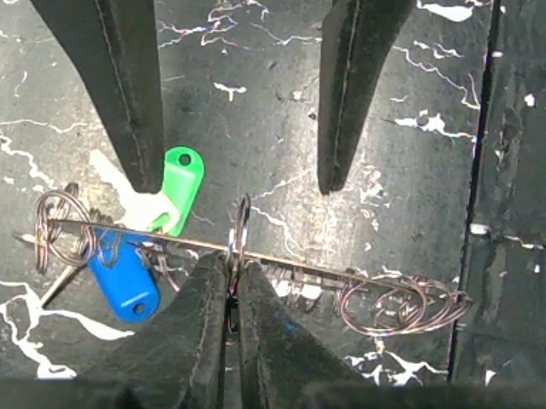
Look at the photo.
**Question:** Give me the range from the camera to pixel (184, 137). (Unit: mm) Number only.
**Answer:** 303

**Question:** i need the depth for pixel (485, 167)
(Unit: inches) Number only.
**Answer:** 13.0

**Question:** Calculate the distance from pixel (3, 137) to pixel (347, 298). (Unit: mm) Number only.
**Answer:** 183

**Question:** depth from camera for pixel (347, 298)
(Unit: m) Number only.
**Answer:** 0.304

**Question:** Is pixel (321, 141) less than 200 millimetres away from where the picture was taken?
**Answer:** Yes

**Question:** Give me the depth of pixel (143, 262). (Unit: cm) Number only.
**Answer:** 29.1

